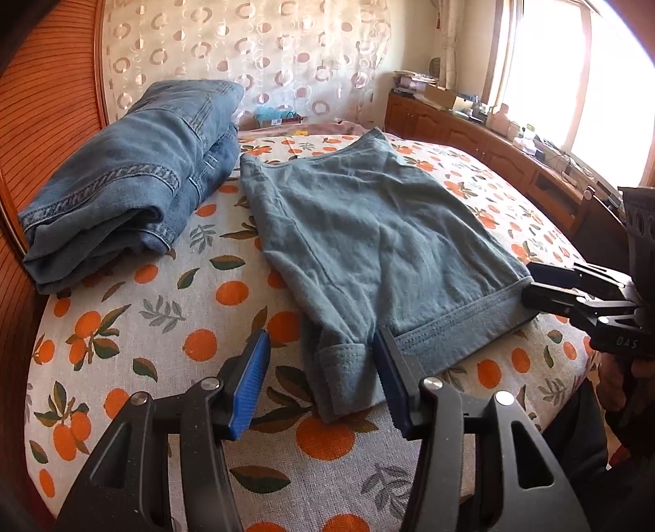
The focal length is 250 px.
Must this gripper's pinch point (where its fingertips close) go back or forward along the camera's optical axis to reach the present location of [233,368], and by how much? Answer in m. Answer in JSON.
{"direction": "back", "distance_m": 0.044}

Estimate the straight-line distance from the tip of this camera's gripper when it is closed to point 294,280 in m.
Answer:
0.04

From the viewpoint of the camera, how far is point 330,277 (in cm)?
15.3

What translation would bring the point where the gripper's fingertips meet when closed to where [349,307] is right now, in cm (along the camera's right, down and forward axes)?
(1.5, -1.8, 0.5)

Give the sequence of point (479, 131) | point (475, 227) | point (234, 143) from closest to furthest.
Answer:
point (475, 227) → point (234, 143) → point (479, 131)

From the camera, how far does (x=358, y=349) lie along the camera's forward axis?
0.12 meters

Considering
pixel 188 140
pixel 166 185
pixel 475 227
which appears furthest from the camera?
pixel 475 227

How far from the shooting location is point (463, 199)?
286mm

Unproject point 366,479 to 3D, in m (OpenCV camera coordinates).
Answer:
(0.021, 0.095, 0.088)

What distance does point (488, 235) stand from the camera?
0.626ft

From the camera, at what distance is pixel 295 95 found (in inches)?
64.56

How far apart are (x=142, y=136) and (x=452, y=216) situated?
10.41 inches

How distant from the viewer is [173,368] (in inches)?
4.57

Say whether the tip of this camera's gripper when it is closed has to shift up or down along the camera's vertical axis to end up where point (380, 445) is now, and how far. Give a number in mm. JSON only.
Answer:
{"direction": "down", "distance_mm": 48}

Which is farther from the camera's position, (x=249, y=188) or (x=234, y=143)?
(x=234, y=143)

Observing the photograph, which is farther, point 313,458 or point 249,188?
point 249,188

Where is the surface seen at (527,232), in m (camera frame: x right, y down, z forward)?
(0.284, -0.059, 0.260)

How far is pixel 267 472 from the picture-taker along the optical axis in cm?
8.8

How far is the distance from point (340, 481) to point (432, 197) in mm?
243

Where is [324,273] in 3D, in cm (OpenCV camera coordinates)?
(0.2, -0.1, 15.4)

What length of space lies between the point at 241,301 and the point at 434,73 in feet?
8.50

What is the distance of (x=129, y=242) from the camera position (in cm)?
13.4

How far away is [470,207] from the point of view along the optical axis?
0.890 feet

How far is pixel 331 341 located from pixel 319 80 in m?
2.16

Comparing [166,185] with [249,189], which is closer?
[166,185]

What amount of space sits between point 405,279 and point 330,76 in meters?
2.14

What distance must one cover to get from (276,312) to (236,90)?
297 millimetres
